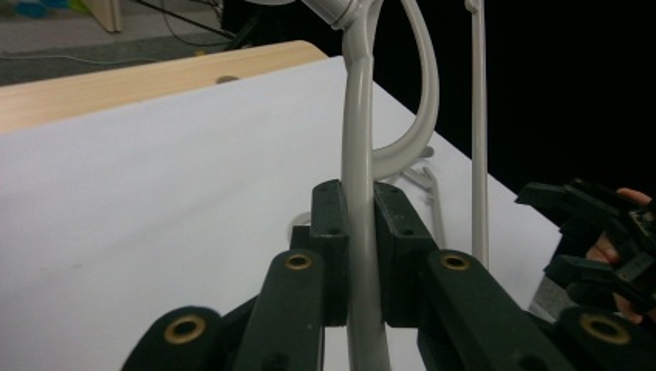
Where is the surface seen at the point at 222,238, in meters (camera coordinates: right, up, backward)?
(-0.107, -0.053, -0.339)

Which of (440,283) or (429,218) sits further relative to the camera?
(429,218)

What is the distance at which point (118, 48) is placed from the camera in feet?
5.00

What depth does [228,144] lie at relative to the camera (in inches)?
16.72

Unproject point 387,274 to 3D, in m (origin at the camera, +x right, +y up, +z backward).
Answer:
(0.014, -0.021, -0.080)

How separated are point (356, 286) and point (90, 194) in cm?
33.6

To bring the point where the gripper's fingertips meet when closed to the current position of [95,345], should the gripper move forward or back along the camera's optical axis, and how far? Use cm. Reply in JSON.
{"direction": "forward", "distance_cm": 13.5}

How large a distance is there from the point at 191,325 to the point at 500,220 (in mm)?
516

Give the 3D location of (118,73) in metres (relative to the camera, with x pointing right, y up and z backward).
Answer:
(-0.299, 0.160, -0.474)

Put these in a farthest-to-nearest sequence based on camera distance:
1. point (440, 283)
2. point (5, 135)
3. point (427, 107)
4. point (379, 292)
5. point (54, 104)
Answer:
point (54, 104) → point (5, 135) → point (427, 107) → point (379, 292) → point (440, 283)

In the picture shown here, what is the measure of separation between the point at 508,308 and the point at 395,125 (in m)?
0.54

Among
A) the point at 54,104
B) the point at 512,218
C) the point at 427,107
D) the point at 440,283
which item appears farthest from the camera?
the point at 512,218

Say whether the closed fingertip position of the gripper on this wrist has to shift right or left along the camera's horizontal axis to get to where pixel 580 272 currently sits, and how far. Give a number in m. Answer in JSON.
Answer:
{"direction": "right", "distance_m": 0.185}

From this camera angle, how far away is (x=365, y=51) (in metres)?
0.15

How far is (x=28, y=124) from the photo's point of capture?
366 mm

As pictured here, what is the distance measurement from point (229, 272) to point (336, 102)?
1.143ft

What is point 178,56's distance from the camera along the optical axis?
1623mm

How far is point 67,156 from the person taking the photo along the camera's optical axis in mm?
341

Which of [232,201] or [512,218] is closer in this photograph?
[232,201]

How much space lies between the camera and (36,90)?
1.335ft

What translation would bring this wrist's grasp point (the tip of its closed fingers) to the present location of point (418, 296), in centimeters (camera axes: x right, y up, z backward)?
(1.1, -1.8, 3.7)

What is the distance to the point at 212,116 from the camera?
447 millimetres

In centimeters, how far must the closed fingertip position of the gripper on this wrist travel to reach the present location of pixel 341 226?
3.3

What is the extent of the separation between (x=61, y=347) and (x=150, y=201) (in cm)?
14.1

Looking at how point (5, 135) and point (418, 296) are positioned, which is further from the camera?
point (5, 135)

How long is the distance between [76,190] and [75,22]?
171.3cm

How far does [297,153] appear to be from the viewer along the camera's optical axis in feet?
1.49
